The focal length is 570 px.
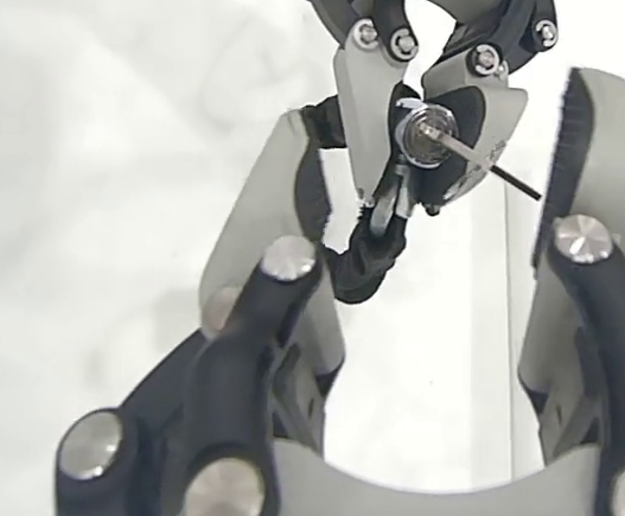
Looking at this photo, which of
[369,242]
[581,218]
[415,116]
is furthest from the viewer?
[369,242]

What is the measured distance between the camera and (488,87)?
167 millimetres

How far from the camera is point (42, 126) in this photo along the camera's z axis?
42.7 cm

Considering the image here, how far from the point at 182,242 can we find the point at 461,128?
0.298 m

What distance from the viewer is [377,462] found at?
17.58 inches

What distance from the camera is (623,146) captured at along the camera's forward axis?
0.269ft

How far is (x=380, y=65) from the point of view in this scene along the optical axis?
169 millimetres

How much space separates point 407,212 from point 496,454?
0.339 meters

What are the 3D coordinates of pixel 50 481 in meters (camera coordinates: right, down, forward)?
(-0.153, 0.129, 0.417)

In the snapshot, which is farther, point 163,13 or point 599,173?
point 163,13

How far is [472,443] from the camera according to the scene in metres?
0.458

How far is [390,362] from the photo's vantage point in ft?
1.489

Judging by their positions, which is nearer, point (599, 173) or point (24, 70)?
point (599, 173)

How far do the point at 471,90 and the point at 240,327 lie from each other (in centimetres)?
12.1

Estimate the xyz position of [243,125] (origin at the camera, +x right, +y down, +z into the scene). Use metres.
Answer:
(-0.054, -0.100, 0.449)

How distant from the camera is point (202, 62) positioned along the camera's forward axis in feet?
1.465

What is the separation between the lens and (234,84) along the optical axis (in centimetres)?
44.9

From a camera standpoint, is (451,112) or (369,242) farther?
(369,242)

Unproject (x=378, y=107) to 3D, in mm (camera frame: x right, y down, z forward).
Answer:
(18, -45, 172)

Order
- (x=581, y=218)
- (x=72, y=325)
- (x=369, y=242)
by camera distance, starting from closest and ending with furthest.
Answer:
1. (x=581, y=218)
2. (x=369, y=242)
3. (x=72, y=325)

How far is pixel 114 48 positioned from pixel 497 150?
1.167 ft

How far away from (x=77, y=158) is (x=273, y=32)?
167mm

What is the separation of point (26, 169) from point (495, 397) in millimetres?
375
